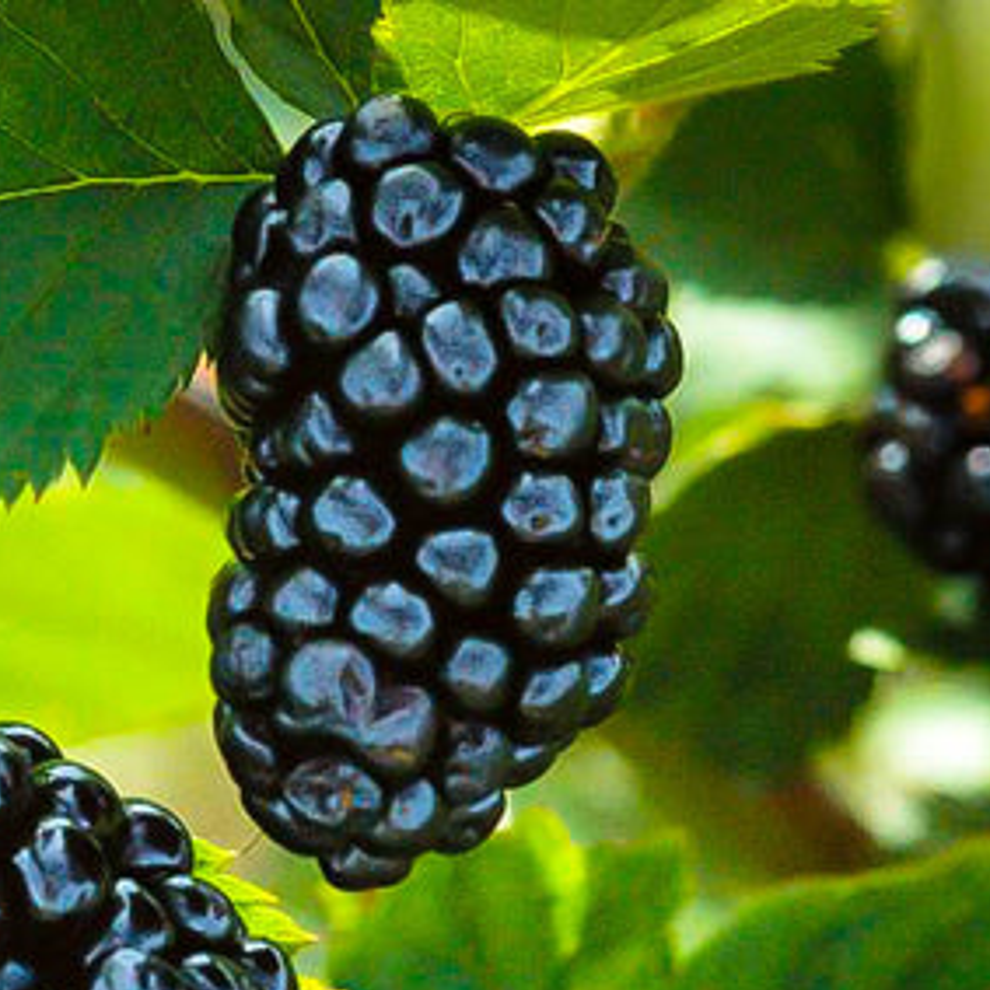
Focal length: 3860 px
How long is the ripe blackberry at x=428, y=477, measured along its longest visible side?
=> Maybe 3.1 centimeters.
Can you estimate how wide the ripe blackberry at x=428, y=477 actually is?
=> The ripe blackberry at x=428, y=477: about 1.6 centimeters.
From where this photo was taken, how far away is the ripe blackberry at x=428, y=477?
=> It's roughly 15.3 centimeters from the lens.
